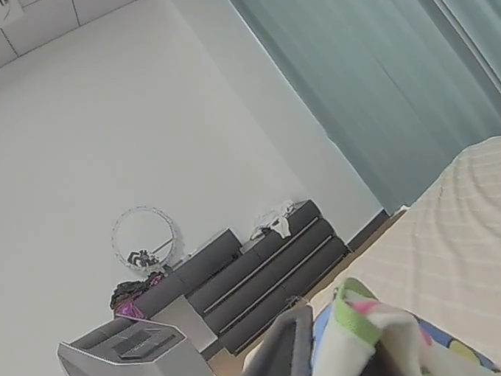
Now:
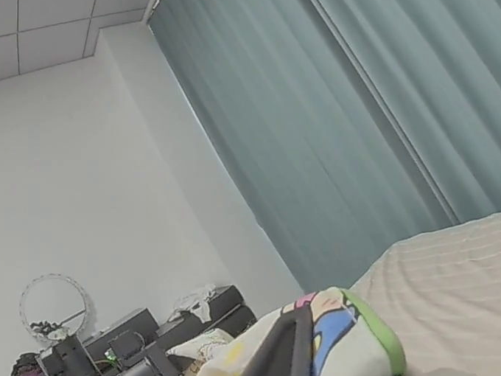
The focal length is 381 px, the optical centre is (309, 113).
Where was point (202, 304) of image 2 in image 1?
[281, 220]
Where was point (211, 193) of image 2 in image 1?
[280, 112]
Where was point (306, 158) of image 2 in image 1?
[369, 68]
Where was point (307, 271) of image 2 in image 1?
[380, 180]
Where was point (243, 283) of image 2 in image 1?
[319, 196]
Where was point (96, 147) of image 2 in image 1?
[164, 82]
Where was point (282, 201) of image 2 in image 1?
[350, 114]
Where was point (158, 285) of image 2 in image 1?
[238, 205]
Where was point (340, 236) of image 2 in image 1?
[410, 144]
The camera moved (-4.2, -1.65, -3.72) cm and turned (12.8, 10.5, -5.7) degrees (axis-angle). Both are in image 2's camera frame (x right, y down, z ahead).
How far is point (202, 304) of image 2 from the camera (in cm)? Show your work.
In image 1: (281, 220)
Lens distortion: too large to triangulate
Depth ≈ 254.8 cm
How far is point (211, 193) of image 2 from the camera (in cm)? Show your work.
In image 1: (280, 112)
Lens distortion: small
With the camera's turn undone = (280, 112) rotated by (-12.8, -10.5, 5.7) degrees = (202, 193)
Disparity in x = 202 − 211 = -9 px, too small to triangulate
Depth ≈ 299.6 cm
